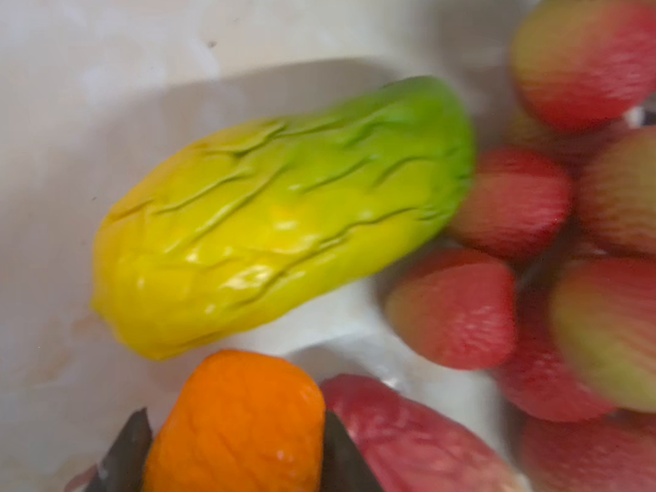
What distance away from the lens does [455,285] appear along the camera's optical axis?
0.450ft

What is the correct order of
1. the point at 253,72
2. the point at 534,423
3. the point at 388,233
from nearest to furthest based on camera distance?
1. the point at 388,233
2. the point at 253,72
3. the point at 534,423

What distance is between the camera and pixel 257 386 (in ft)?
0.283

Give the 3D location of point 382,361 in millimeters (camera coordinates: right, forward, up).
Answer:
(17, 162, -38)

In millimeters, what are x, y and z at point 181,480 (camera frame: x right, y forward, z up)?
(-27, 76, -40)

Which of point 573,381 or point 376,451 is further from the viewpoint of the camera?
point 573,381

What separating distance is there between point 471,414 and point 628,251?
0.257 ft

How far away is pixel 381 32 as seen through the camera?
0.160 m

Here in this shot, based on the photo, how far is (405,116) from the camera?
0.383ft

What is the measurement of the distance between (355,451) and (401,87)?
8.9 centimetres

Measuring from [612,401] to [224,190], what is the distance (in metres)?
0.110

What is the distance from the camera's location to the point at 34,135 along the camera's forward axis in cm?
10.5

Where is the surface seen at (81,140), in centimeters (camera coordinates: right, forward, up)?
(-7.5, 11.2, 3.0)

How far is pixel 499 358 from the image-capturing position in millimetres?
144

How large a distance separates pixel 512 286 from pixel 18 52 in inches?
6.41

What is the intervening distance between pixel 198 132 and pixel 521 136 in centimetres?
11.2

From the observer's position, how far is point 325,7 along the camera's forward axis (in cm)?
14.9

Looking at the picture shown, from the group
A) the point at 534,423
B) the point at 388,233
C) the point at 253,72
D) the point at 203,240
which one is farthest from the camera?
the point at 534,423

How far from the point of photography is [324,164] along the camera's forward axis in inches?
3.96

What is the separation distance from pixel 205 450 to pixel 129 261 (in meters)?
0.037

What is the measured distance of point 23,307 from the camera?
106mm

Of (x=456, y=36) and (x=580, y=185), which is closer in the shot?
(x=580, y=185)
